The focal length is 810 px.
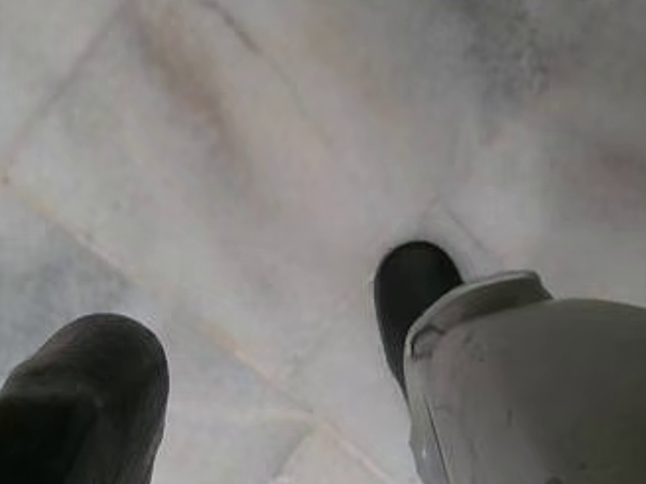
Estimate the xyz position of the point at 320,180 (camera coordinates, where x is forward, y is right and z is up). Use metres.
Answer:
(0.596, -0.002, 0.045)

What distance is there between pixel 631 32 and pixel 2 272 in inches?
19.46

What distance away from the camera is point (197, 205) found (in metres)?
0.603

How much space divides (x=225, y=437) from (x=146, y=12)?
31.8 centimetres

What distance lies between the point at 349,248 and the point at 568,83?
0.199 m

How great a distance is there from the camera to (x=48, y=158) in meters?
0.608

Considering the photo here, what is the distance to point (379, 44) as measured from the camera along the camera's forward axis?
589 mm

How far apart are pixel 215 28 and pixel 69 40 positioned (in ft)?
0.349

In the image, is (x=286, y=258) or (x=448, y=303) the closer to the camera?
(x=448, y=303)

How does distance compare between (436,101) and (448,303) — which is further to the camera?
(436,101)

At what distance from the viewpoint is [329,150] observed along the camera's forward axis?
595 millimetres

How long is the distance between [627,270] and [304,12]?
0.302m

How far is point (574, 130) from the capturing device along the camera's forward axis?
0.584 m

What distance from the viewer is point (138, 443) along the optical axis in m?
0.087

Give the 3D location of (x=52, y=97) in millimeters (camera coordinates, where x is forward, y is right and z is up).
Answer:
(606, -197, 104)

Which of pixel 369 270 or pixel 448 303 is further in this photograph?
pixel 369 270

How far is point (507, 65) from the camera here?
584 millimetres

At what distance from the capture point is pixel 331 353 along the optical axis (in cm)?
60.0

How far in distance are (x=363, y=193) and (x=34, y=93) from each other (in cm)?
25.1

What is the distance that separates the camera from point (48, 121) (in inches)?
23.90

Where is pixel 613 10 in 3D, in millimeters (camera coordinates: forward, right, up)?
(578, 208, 165)
